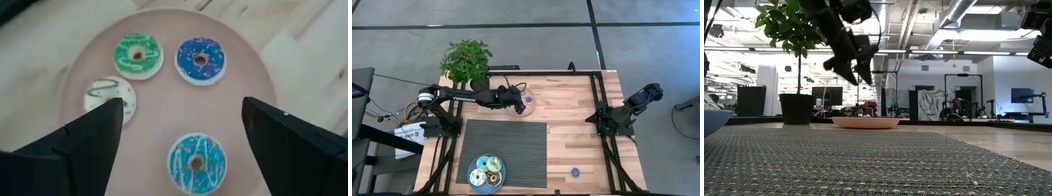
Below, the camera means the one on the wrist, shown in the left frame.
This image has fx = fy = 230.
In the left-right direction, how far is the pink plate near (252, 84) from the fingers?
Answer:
From here, 7.1 centimetres right.
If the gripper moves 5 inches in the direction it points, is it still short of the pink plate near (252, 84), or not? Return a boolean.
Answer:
False
